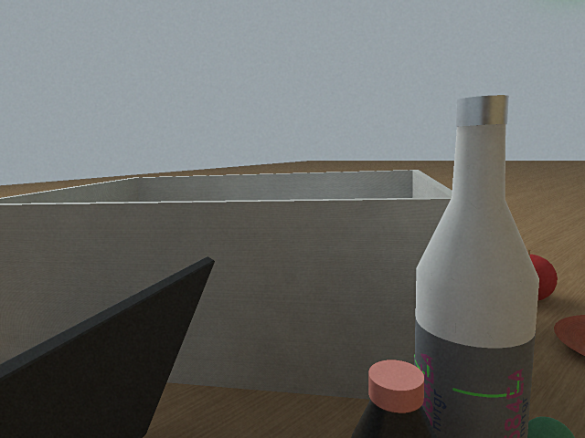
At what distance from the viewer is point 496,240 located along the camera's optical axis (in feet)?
0.80

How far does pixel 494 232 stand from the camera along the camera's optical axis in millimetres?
244

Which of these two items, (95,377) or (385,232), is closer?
(95,377)

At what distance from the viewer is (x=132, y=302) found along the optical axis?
237 mm

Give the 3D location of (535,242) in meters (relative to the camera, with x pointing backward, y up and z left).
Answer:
(-1.042, -0.061, -0.634)

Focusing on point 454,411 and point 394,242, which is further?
point 394,242

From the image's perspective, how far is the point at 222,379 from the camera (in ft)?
1.53

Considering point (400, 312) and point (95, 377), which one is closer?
point (95, 377)

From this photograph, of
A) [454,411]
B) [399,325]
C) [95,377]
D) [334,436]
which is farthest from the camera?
[399,325]

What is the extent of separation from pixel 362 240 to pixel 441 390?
6.70 inches

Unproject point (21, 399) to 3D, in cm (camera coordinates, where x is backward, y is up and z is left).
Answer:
(-18.1, -8.2, 12.3)

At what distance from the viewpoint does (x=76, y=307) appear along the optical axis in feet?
1.60

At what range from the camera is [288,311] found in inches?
17.09

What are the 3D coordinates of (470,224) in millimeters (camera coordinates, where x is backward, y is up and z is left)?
(-249, -3, -111)

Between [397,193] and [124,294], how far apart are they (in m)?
0.52

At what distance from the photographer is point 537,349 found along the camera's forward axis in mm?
521

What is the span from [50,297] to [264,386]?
11.21 inches

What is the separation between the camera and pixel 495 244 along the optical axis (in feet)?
0.80

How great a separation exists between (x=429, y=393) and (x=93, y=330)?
21.7cm

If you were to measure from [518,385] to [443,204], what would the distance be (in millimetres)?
177

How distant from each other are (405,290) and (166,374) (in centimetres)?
24.1

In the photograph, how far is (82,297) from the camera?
48.3cm

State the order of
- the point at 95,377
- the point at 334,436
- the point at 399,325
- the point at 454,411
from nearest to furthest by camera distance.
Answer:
the point at 95,377
the point at 454,411
the point at 334,436
the point at 399,325
